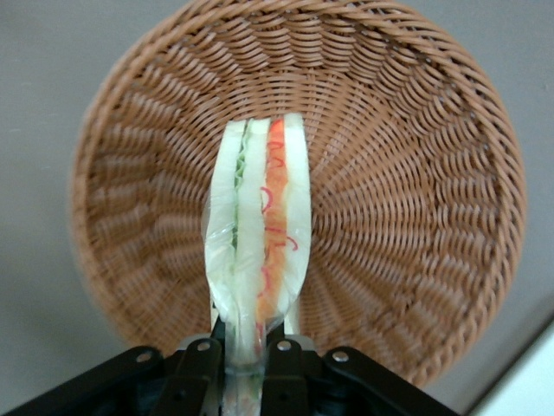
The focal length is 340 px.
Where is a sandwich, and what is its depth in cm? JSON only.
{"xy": [258, 234], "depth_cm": 15.1}
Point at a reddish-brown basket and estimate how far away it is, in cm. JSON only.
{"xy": [407, 173], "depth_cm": 24.2}
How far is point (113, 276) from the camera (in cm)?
24.2
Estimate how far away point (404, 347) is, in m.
0.246
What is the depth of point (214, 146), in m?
0.247
